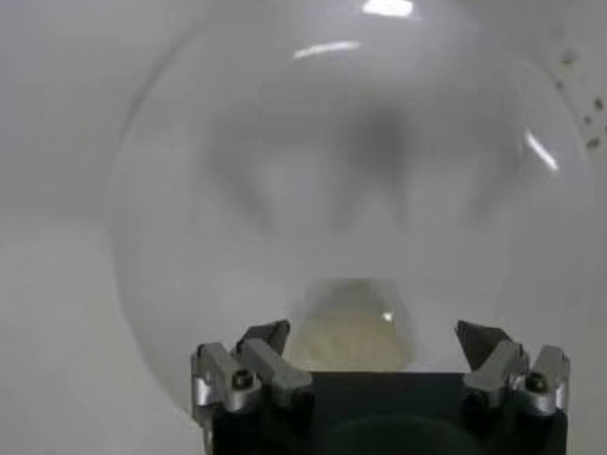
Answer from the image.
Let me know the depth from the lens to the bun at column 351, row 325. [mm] 277 millimeters
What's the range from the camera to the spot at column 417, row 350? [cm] 30.7 centimeters
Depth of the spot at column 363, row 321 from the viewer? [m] 0.283 meters
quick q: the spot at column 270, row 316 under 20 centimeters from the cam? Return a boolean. false
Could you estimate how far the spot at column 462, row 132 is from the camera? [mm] 302 millimeters
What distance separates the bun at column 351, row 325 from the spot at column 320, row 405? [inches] 5.1 inches
